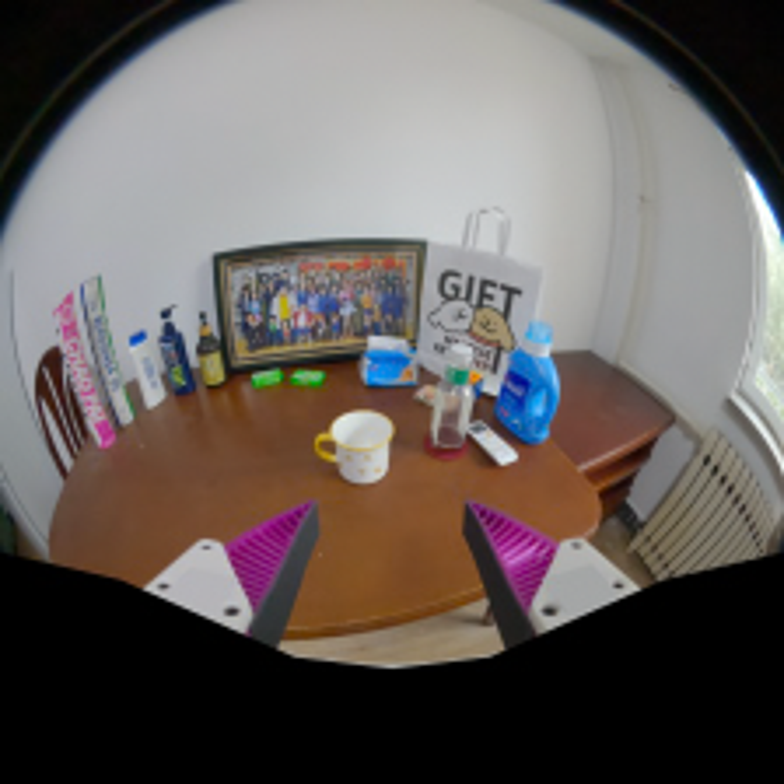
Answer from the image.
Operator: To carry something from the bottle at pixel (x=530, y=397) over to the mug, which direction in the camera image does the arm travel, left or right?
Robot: Left.
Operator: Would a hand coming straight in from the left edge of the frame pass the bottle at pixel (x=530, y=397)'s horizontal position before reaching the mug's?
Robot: No.
